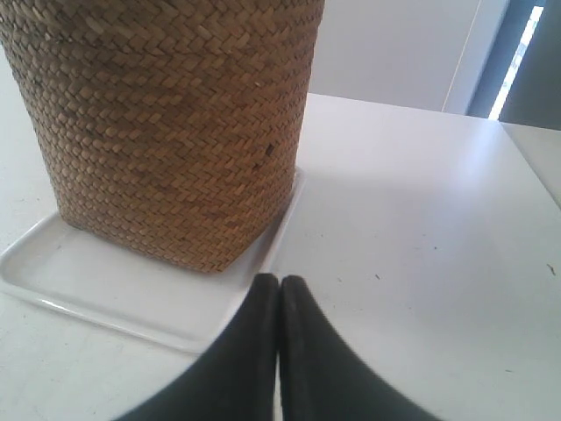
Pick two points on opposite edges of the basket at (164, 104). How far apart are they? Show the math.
Actual size ≈ 18.4 cm
Edge pixels: (38, 135), (298, 135)
Size in the image = 298 − 38 = 260 px
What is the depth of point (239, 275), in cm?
34.4
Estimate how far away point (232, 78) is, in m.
0.252
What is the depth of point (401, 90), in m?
1.063
